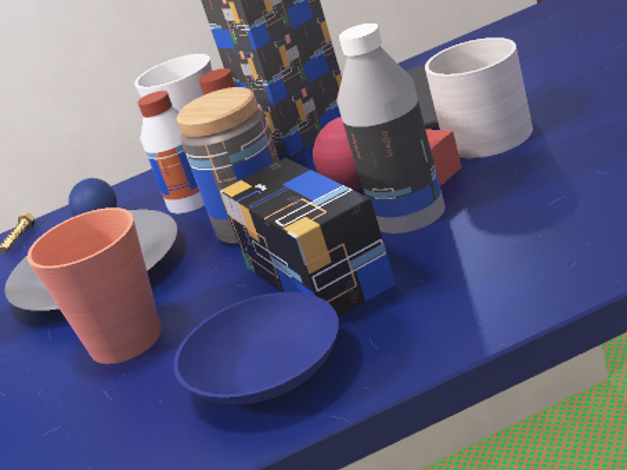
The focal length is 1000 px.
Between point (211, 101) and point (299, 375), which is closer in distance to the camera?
point (299, 375)

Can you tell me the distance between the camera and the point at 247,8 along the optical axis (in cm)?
92.4

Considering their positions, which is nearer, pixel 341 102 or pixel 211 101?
pixel 341 102

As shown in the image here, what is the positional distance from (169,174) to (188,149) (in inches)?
4.60

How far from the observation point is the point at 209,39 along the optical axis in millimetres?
1413

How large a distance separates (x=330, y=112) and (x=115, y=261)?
14.75 inches

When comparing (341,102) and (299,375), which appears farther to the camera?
(341,102)

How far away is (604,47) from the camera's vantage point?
101.2cm

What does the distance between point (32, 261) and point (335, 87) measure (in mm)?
412

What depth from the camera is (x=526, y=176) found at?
82.8cm

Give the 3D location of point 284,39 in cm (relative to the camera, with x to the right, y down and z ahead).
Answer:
(-2.8, -18.8, 96.0)

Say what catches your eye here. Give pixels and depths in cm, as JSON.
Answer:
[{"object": "mug", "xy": [480, 96], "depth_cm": 85.1}, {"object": "jar", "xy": [224, 147], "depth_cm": 80.8}, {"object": "bottle", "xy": [168, 154], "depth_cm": 92.4}, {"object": "bowl", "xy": [258, 347], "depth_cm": 70.8}]

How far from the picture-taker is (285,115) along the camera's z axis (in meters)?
0.98

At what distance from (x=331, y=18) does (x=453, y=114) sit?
644mm

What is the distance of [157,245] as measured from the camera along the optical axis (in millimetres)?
883

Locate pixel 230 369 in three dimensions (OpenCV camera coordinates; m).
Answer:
(-0.058, 0.094, 0.693)

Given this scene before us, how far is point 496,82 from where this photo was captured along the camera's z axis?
33.40 inches

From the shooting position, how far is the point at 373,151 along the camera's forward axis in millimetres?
771
